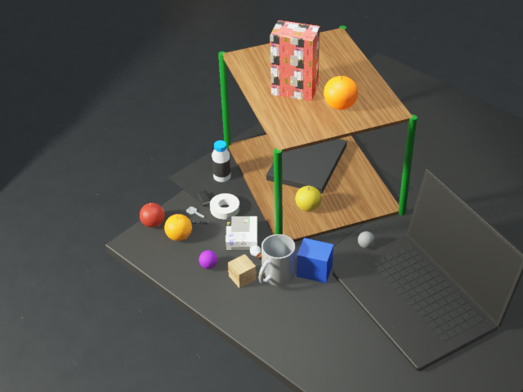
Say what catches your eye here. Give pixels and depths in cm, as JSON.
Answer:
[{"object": "ball", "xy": [207, 260], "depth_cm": 202.8}, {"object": "block", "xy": [315, 260], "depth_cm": 197.7}]

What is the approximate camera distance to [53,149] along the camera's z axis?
3.427 meters

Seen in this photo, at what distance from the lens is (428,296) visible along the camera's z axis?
6.450 feet

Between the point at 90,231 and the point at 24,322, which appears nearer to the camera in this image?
the point at 24,322

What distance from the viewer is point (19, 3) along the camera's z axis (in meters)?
4.225

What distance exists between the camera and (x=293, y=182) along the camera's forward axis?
2.230 metres

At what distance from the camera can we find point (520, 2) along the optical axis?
13.570 ft

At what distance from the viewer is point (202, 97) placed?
364.8 centimetres

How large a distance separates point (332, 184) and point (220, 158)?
11.38 inches

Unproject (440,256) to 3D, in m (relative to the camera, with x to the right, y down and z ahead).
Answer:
(0.405, 0.135, 2.011)

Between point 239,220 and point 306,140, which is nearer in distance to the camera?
point 306,140

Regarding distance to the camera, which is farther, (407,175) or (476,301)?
(407,175)

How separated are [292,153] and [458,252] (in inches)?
21.56

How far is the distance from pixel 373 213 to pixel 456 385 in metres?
0.509

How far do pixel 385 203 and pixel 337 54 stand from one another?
38.3 centimetres

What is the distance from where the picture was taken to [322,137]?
1.932m

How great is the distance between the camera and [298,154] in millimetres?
2301

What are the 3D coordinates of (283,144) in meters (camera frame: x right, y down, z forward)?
(0.047, -0.112, 1.919)
